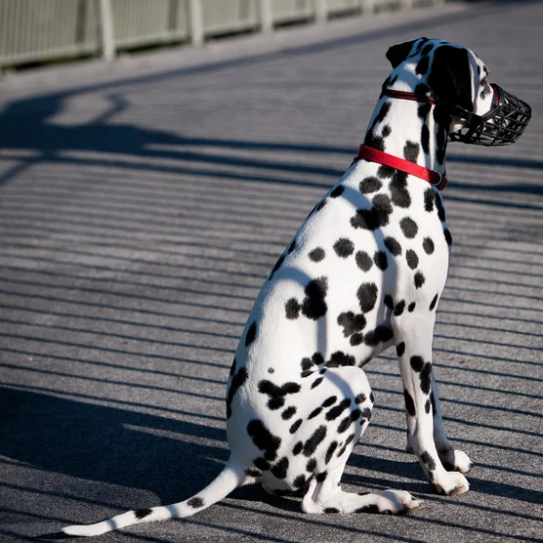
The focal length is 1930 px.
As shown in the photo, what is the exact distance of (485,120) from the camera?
8.08m

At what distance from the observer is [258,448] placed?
24.7 feet

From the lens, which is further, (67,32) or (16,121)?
(67,32)

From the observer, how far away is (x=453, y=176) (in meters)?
18.1

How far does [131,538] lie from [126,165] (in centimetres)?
1301

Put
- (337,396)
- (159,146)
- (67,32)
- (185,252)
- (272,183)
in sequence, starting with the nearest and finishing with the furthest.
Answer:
1. (337,396)
2. (185,252)
3. (272,183)
4. (159,146)
5. (67,32)

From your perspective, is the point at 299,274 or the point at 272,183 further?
the point at 272,183

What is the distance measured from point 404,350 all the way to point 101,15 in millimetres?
28515

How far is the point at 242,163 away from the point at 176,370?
9146mm

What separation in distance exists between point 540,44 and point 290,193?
63.1ft

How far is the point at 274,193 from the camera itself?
17.8 m

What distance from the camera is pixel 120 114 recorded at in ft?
83.4

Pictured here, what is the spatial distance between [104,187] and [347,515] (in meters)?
11.4

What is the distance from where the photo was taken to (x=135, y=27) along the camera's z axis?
37960 mm

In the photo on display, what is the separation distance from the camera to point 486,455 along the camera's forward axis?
8758 millimetres

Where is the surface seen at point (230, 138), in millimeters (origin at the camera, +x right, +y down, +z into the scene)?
(-468, -1540, 22324)

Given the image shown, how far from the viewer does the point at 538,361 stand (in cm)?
1063

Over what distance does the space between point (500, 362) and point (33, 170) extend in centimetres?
1049

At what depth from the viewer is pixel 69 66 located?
113 ft

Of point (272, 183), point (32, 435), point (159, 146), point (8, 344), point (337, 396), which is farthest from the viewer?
point (159, 146)

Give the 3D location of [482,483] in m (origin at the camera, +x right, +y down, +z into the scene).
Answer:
(0.90, 0.90, 8.23)

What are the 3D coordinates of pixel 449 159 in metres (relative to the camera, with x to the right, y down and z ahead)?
(1.79, -1.12, 19.40)
